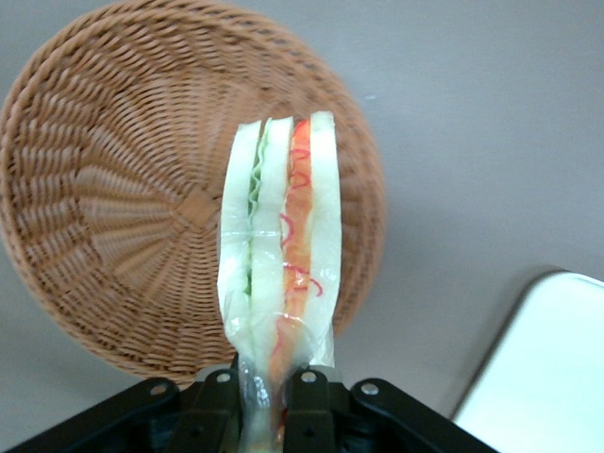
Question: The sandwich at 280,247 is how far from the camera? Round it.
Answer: 14 centimeters.

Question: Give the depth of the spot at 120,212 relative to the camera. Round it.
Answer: 31 centimeters.

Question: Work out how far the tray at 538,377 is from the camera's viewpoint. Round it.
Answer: 35 centimeters.

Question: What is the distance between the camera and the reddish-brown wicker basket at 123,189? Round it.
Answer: 31 centimeters.

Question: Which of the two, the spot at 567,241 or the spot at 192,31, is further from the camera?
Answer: The spot at 567,241.

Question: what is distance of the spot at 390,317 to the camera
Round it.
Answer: 34 centimeters.

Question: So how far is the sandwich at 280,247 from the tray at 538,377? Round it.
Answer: 34 centimeters.

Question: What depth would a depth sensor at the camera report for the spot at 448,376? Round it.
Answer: 35 centimeters.

